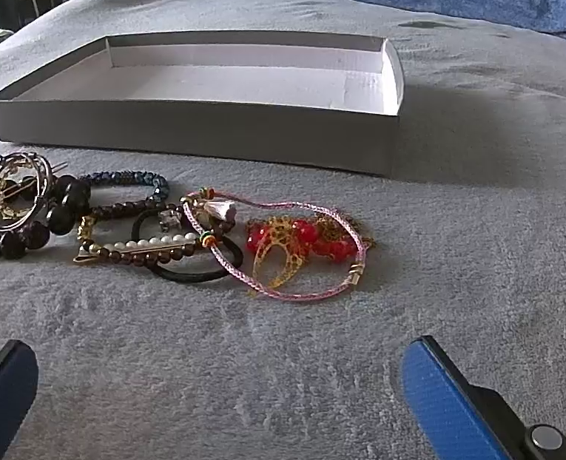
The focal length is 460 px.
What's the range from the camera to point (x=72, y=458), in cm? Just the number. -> 11.8
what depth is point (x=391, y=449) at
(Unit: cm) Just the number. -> 12.8
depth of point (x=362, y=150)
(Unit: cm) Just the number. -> 25.3
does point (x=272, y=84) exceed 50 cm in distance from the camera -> No.
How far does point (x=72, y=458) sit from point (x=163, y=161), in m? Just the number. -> 0.194
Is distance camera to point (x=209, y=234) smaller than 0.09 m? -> No.
